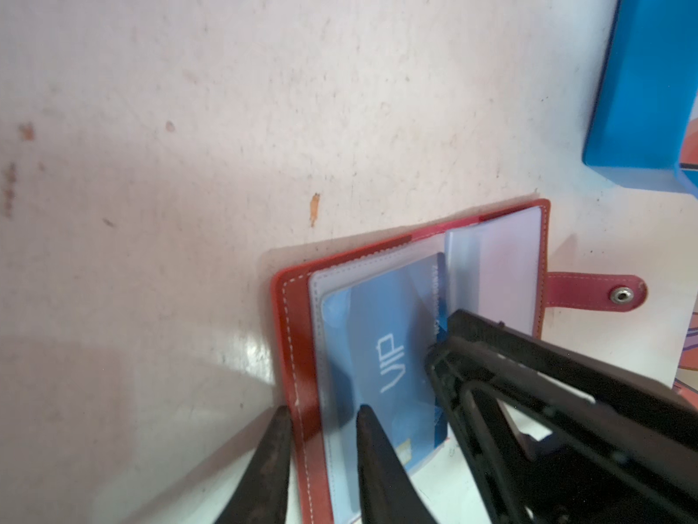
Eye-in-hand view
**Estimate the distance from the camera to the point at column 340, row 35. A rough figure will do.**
8 centimetres

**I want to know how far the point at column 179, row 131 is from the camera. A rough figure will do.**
7 centimetres

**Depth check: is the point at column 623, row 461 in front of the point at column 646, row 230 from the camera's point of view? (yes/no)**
Yes

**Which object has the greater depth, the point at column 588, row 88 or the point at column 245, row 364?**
The point at column 588, row 88

